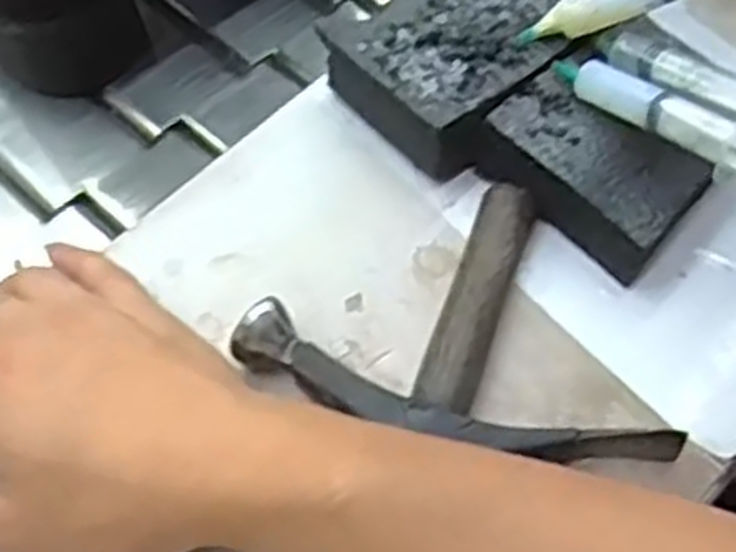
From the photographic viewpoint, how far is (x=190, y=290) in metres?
0.431

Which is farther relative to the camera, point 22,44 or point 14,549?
point 22,44

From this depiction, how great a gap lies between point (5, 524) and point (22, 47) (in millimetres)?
298

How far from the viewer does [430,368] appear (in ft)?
1.278

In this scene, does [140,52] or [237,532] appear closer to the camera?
[237,532]

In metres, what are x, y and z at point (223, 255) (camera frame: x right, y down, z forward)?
(-0.060, -0.008, 0.440)

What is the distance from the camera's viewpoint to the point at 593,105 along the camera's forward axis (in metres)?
0.430

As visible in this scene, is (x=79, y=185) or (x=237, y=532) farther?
(x=79, y=185)

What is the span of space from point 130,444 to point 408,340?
12.8 centimetres

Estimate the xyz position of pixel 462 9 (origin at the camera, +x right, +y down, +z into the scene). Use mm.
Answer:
(43, -120, 472)

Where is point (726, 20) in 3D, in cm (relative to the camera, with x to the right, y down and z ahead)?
(18.2, -12.9, 51.4)

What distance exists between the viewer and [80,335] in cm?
36.0

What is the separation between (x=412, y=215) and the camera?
0.448 meters

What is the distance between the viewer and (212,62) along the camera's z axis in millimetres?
575

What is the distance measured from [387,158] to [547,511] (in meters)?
0.201

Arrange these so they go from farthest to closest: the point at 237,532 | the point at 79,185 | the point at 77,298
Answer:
the point at 79,185, the point at 77,298, the point at 237,532

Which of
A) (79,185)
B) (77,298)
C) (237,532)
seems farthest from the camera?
(79,185)

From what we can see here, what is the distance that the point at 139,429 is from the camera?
1.079 feet

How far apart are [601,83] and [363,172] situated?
0.359 ft

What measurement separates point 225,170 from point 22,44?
0.161m

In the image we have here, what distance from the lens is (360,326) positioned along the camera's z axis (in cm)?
41.9

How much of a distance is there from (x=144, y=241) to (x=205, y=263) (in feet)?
0.089

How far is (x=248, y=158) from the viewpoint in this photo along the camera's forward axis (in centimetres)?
46.5
